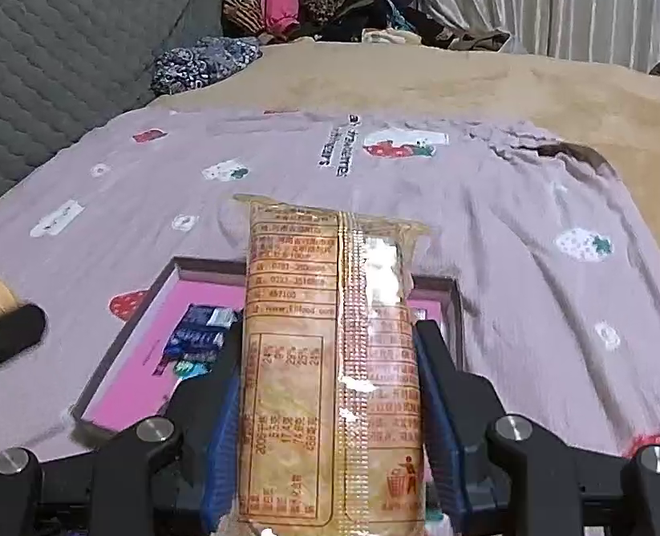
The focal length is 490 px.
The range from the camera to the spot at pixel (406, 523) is 3.4 inches.
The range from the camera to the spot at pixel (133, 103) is 45.6 inches.
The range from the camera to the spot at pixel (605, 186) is 25.0 inches.
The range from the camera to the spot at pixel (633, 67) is 88.1 inches.
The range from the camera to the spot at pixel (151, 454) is 2.9 inches.
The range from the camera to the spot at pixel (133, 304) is 20.1 inches.
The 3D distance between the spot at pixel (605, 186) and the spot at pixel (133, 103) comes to 43.4 inches.
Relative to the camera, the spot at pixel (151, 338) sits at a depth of 18.4 inches.
